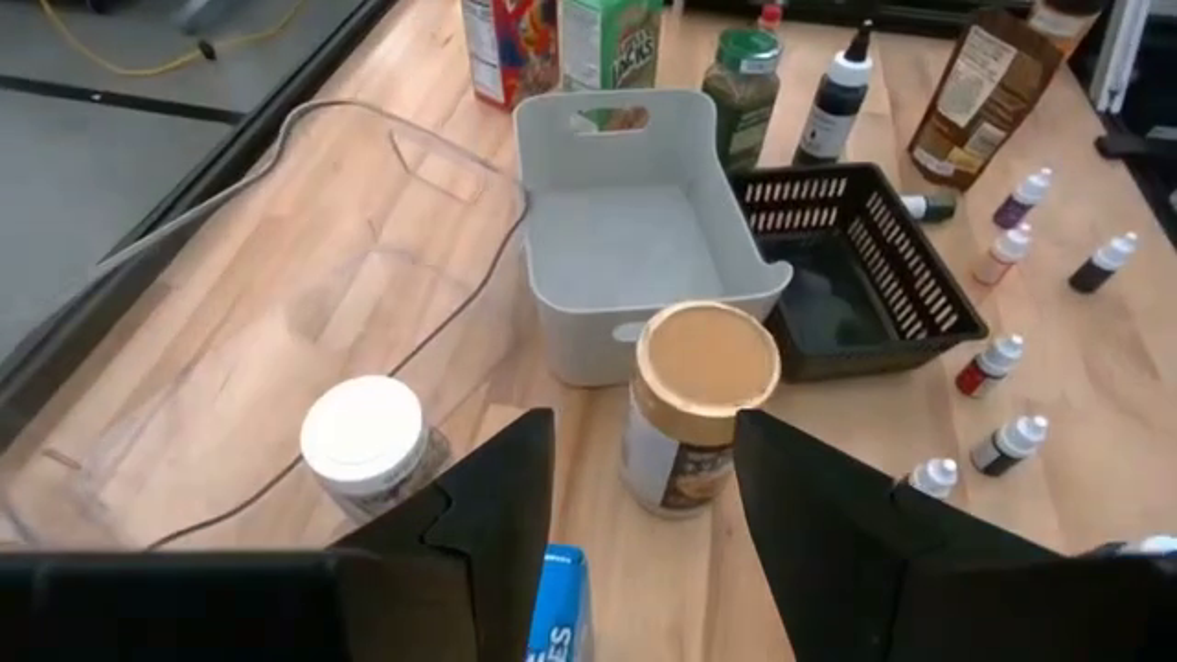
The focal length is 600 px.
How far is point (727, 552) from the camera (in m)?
0.304
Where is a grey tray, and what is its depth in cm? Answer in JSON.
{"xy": [635, 241], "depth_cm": 43.5}
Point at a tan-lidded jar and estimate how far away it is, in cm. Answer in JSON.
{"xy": [697, 405], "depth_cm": 23.2}
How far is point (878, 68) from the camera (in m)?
0.599
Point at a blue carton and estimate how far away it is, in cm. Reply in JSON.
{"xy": [556, 604], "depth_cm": 17.2}
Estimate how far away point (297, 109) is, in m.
0.522
